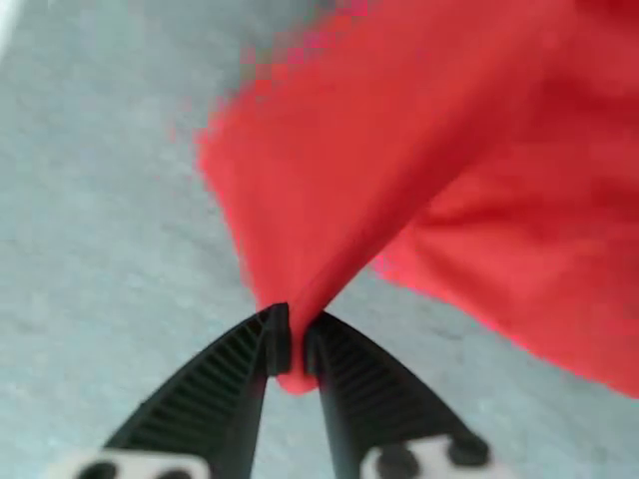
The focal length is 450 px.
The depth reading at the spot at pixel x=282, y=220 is 0.223 m.
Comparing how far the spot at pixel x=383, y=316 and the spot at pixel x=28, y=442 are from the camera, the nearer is the spot at pixel x=383, y=316.
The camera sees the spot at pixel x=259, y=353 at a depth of 0.111 m.
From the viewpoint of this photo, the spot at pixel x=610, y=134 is 0.186 m away.
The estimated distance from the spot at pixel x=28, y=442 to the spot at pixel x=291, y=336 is 0.347 m.
